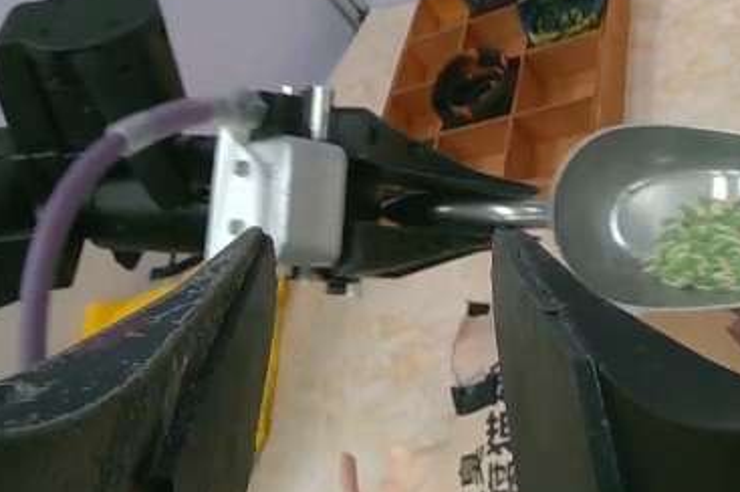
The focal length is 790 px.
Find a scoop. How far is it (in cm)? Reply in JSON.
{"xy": [630, 178], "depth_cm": 37.3}
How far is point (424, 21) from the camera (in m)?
0.96
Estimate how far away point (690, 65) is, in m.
0.71
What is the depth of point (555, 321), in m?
0.10
